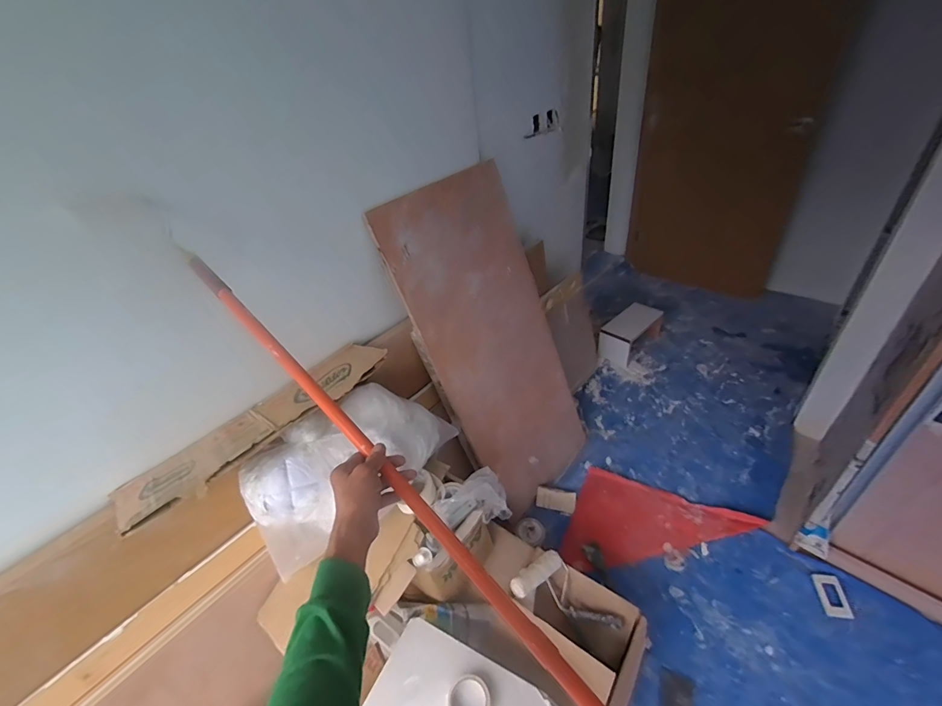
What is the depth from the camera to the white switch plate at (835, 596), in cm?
134.3
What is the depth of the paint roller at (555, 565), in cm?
122.2
